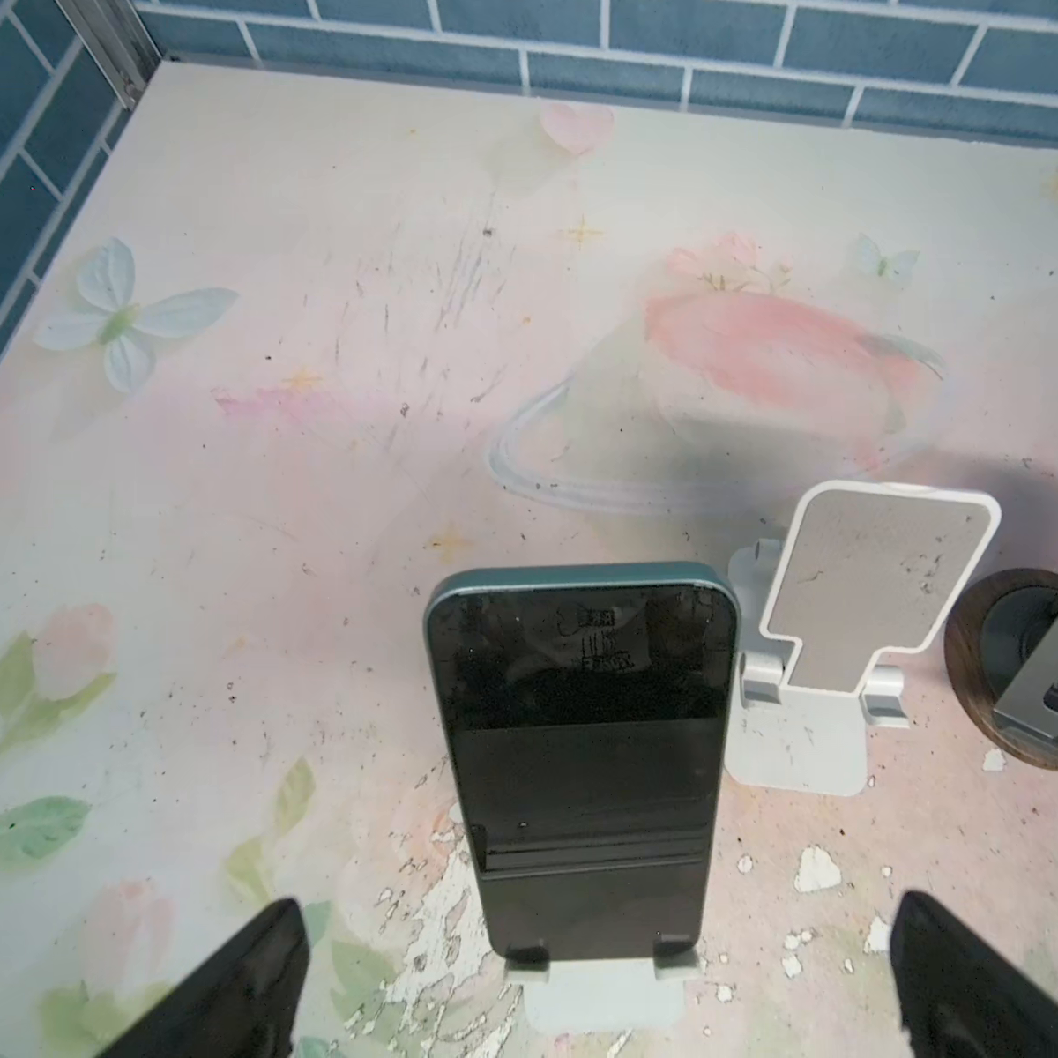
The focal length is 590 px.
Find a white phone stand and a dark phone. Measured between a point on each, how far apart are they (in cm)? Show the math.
White phone stand: at (599, 994), depth ≈ 23.9 cm
Dark phone: at (580, 760), depth ≈ 15.1 cm
Gap in the image plane ≈ 11.5 cm
Depth gap = 23.9 - 15.1 = 8.8 cm
Straight-line distance = √(gap in the image plane² + depth gap²) = √(11.5² + 8.8²) = 14.5 cm
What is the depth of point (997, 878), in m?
0.261
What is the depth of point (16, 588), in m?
0.300
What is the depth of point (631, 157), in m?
0.402
